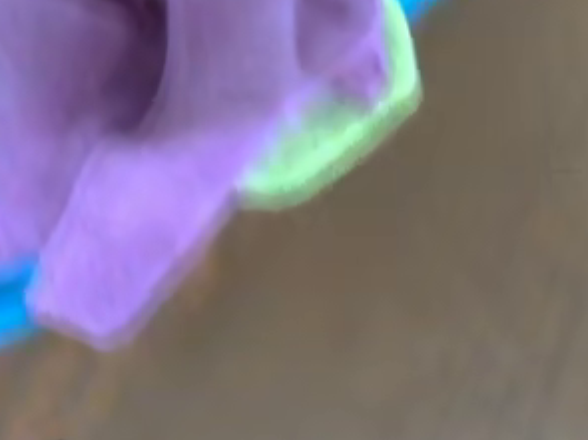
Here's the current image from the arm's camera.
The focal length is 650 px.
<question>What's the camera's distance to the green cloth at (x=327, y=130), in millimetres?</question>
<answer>About 296 mm</answer>
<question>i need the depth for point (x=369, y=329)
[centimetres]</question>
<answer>About 29.7 cm</answer>
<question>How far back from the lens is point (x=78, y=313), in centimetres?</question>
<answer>About 30.1 cm</answer>
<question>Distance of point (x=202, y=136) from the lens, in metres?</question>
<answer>About 0.295 m</answer>
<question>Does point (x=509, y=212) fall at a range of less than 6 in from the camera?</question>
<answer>No</answer>
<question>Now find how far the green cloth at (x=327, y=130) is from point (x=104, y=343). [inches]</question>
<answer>About 5.5 in</answer>
